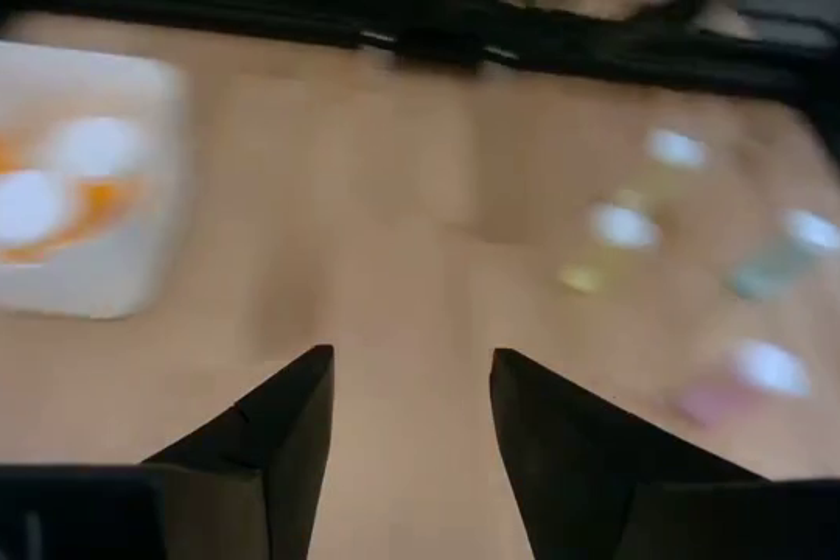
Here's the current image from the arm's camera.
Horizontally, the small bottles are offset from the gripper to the right.
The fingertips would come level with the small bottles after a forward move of 18.5 centimeters.
